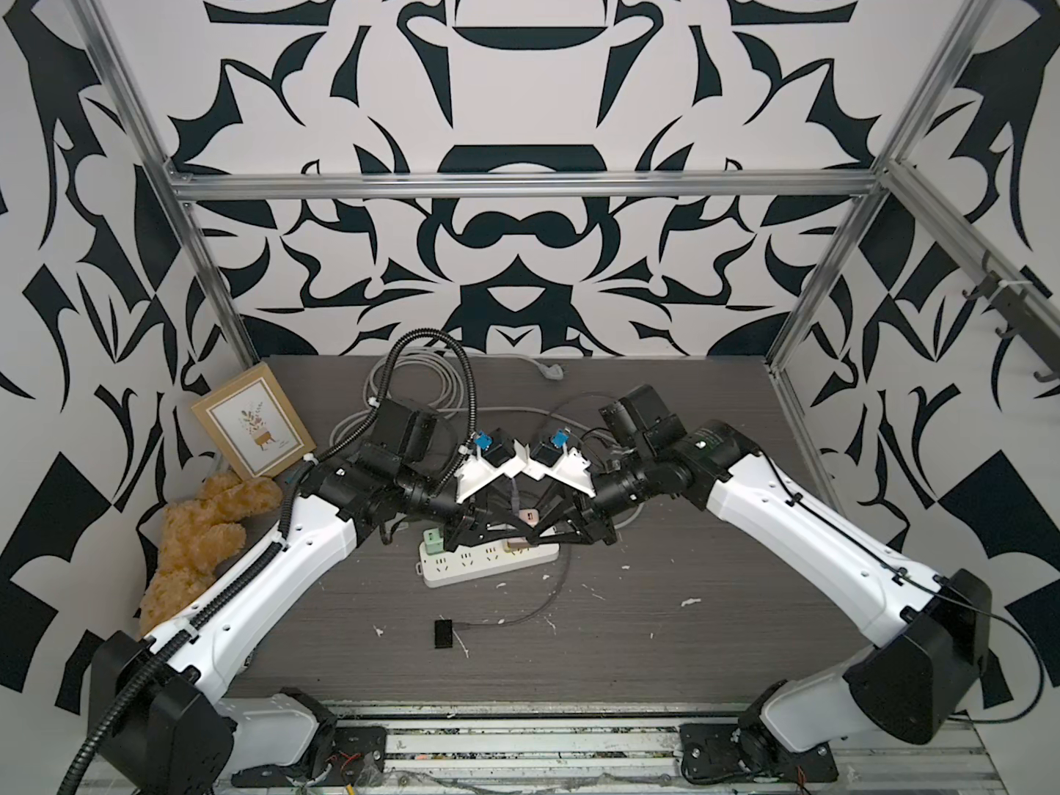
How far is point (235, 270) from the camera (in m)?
1.09
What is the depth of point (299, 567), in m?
0.48
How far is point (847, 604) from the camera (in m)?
0.46
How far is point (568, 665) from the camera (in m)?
0.84
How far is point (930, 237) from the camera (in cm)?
81.5
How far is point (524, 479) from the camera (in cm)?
62.4
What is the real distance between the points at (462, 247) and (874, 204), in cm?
72.4
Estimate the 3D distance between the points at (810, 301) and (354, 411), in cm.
94.3
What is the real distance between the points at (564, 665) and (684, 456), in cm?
45.0
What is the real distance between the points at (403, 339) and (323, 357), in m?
0.72
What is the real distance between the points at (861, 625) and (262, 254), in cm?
107.2
